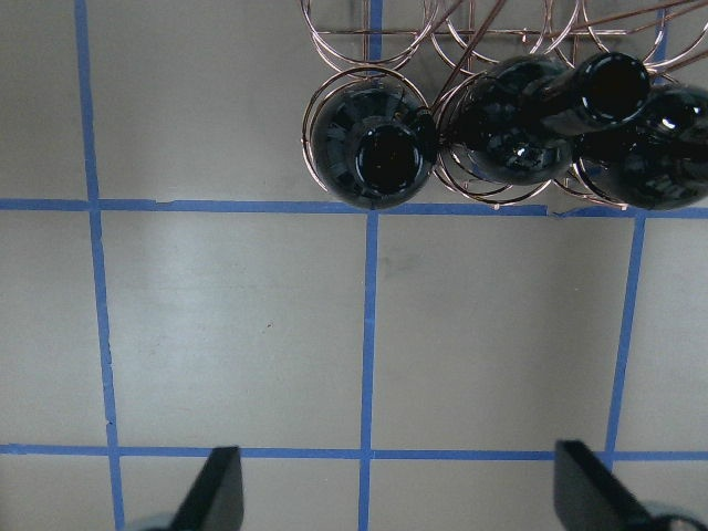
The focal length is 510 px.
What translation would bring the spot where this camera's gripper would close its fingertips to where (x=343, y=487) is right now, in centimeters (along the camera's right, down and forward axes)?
(-2.8, 16.2, 34.5)

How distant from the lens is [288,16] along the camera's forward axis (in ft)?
1.367

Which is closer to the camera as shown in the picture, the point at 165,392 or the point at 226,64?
the point at 226,64

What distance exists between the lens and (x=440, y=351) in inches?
18.73

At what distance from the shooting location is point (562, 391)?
19.08 inches

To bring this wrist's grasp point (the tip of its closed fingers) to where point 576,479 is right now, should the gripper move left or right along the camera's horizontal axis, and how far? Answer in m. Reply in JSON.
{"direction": "right", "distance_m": 0.044}

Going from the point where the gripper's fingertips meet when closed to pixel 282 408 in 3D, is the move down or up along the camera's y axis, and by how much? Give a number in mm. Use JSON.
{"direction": "down", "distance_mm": 80}

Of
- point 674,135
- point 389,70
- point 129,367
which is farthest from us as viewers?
point 129,367

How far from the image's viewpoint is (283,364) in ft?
1.568

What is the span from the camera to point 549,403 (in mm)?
487

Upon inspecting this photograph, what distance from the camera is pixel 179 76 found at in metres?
0.426

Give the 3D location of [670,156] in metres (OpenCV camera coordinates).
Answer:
(0.160, -0.055, 0.263)

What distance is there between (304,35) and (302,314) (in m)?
0.239

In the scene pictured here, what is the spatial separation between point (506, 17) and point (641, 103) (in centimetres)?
26.7

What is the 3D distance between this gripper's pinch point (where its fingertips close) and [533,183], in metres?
0.184

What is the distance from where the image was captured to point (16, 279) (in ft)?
1.508

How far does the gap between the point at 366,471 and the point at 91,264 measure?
0.323 meters

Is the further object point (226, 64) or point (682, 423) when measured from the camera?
point (682, 423)

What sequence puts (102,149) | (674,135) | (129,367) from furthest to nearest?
1. (129,367)
2. (102,149)
3. (674,135)

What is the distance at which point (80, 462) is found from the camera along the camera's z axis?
0.497 m

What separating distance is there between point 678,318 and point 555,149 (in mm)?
302

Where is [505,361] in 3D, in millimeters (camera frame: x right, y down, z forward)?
(135, 93, 478)

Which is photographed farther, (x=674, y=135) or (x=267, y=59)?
(x=267, y=59)

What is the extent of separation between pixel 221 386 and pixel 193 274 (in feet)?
0.361

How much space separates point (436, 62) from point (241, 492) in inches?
14.75

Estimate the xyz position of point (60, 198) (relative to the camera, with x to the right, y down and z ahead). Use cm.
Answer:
(-26.3, -5.6, 44.5)

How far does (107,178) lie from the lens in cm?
44.2
